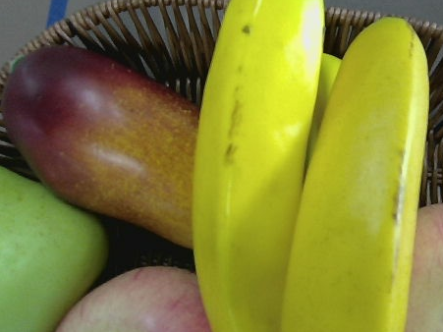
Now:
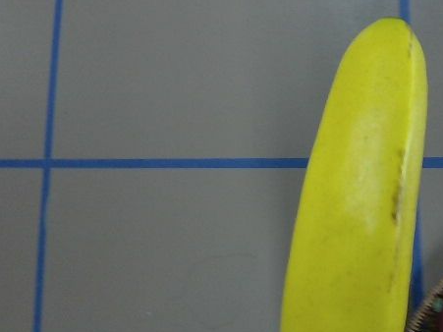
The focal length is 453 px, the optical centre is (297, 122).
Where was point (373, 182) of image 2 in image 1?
moved
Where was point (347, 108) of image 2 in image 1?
moved
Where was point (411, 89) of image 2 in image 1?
moved
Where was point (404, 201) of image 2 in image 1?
moved
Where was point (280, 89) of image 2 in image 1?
out of view
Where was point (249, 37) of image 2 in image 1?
out of view
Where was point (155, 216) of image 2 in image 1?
out of view
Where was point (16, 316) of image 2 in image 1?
out of view
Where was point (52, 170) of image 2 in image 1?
out of view
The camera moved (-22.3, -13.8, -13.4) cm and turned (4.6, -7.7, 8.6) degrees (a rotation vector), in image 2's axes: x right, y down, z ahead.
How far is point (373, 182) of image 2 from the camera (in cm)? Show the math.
In image 1: it moved, so can't triangulate
Depth by eye ~ 14.2 cm
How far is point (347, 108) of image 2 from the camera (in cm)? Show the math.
In image 1: it moved, so can't triangulate
Depth by eye ~ 16.0 cm
